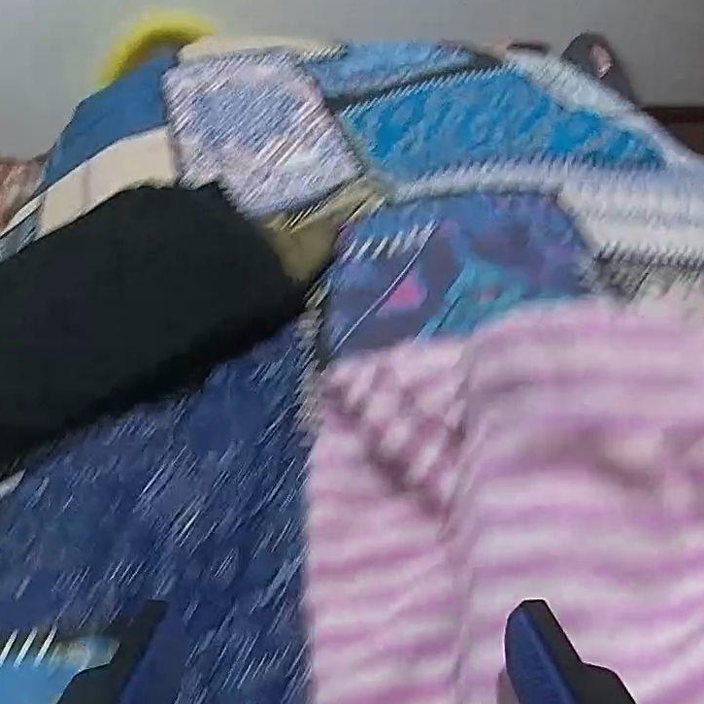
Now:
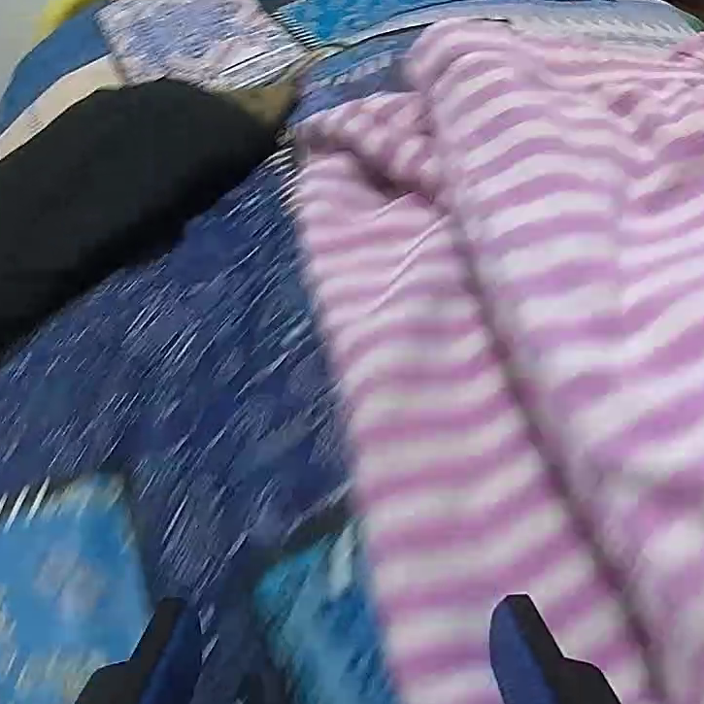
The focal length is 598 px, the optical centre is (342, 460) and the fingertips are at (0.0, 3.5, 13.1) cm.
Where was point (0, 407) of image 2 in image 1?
[17, 529]
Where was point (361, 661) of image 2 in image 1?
out of view
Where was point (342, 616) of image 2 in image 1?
out of view
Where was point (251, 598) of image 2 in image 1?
out of view
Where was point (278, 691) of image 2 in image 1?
out of view
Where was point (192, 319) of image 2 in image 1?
[200, 493]
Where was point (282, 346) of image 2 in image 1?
[273, 577]
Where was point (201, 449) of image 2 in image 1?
[192, 643]
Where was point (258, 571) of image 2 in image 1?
out of view
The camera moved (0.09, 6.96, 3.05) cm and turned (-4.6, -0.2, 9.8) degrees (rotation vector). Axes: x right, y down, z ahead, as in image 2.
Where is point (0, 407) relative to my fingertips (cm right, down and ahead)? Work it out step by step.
Same point in image 1: (17, 529)
Lens distortion: too large to triangulate
Estimated depth ~ 25.7 cm
Right of the camera ~ -16.8 cm
Down from the camera ~ -2.6 cm
Offset = (right, down, depth) - fingertips = (-16.8, -2.6, 25.7) - (0.0, 3.5, 13.1) = (-16.8, -6.1, 12.6) cm
Would the fingertips close on that exact spot? no
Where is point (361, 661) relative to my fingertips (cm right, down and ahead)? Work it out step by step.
Same point in image 1: out of view, so can't triangulate
Estimated depth ~ 13.7 cm
Right of the camera ~ 0.4 cm
Down from the camera ~ 4.8 cm
Offset = (right, down, depth) - fingertips = (0.4, 4.8, 13.7) - (0.0, 3.5, 13.1) = (0.4, 1.3, 0.6) cm
Would the fingertips close on that exact spot? maybe
